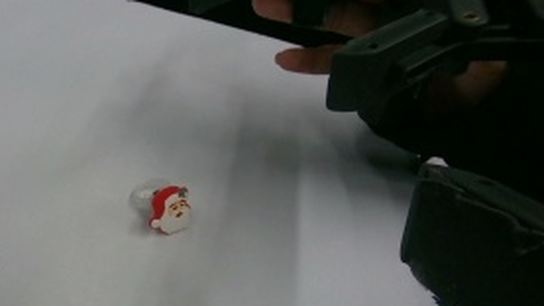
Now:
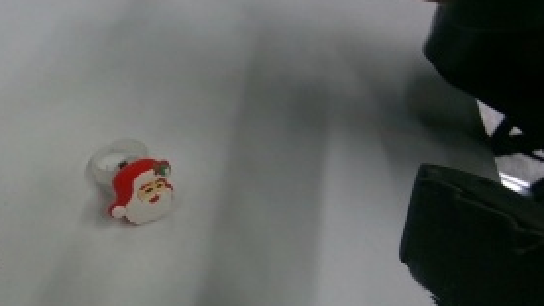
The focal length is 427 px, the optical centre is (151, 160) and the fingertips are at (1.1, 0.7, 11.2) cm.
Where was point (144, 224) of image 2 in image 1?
[173, 233]
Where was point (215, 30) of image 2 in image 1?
[209, 104]
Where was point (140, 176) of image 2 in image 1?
[169, 198]
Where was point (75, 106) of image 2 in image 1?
[116, 159]
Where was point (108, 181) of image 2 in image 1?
[147, 204]
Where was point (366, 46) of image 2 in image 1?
[324, 109]
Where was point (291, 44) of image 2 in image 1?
[267, 110]
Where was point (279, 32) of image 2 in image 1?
[257, 102]
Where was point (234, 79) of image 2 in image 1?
[227, 136]
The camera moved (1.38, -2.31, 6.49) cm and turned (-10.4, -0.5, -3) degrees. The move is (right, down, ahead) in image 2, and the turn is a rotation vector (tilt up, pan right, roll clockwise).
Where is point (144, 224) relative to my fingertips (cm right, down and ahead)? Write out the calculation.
In image 1: (173, 233)
Lens distortion: small
Without the rotation = (173, 233) rotated by (10.4, 0.5, 3) degrees = (175, 156)
Parallax in y = 156 - 224 = -68 px
Pixels from centre = 156 - 160 = -4 px
Depth = (focal length × move down - pixels from centre × move ahead) / parallax = (427 × (-2.31) - (-4) × 6.49) / (-68) = (-986.37 - (-25.96)) / (-68) = -960.41 / (-68) = 14.1 cm
Right of the camera = (x - centre x) × depth / focal length = (144 - 151) × 14.1 / 427 = -0.2 cm
Down from the camera = (y - centre y) × depth / focal length = (224 - 160) × 14.1 / 427 = 2.1 cm
From the fingertips = (right, down, depth) - fingertips = (-0.2, 2.1, 14.1) - (1.1, 0.7, 11.2) = (-1.3, 1.4, 2.9) cm
If I closed now, would that point be between the fingertips? no
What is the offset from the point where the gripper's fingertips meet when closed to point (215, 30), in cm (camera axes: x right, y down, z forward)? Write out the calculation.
In image 1: (209, 104)
Lens distortion: small
Without the rotation = (209, 104) rotated by (10.4, 0.5, 3) degrees = (220, 26)
Parallax in x = 220 - 215 = 5 px, too small to triangulate
Estimated depth ≈ 22.2 cm
Right of the camera = (x - centre x) × depth / focal length = (215 - 151) × 22.2 / 427 = 3.3 cm
Down from the camera = (y - centre y) × depth / focal length = (30 - 160) × 22.2 / 427 = -6.8 cm
From the fingertips = (right, down, depth) - fingertips = (3.3, -6.8, 22.2) - (1.1, 0.7, 11.2) = (2.2, -7.5, 11.0) cm
If I closed now, would that point be between the fingertips? no
